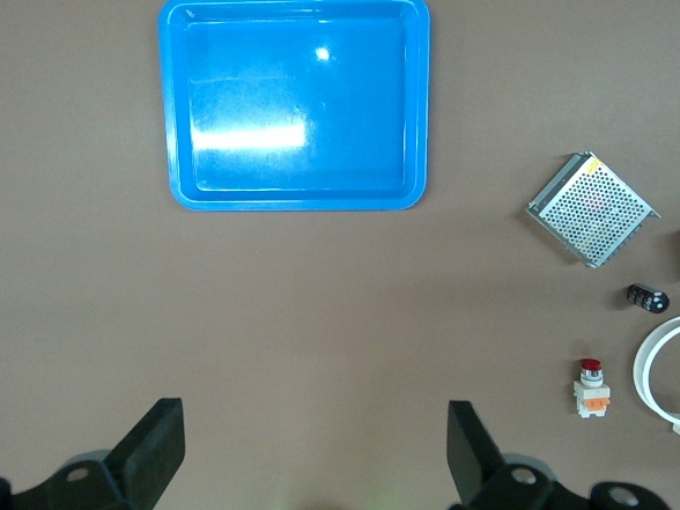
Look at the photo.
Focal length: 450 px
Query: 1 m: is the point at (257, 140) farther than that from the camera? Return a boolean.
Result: False
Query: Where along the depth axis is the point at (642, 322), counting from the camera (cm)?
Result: I'd say 63.0 cm.
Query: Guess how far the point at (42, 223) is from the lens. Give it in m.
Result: Roughly 0.628 m.
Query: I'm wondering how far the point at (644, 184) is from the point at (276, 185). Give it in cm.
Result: They're about 49.4 cm apart.
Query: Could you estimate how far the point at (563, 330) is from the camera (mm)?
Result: The camera is 636 mm from the point at (563, 330).
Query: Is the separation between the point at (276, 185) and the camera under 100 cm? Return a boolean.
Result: True
